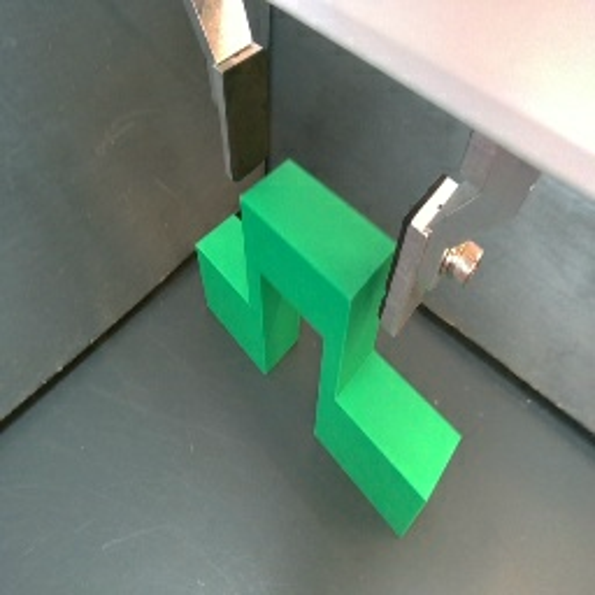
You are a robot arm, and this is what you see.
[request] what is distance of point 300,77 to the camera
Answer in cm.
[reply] Estimated at 29.5cm.
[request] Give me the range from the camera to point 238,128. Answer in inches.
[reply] Looks like 6.2in.
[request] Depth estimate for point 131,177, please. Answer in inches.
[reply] The depth is 9.6in.
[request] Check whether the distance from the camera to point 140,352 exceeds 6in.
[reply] yes
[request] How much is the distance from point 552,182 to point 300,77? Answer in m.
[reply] My estimate is 0.187m.
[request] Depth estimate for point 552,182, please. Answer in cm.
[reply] That's 21.7cm.
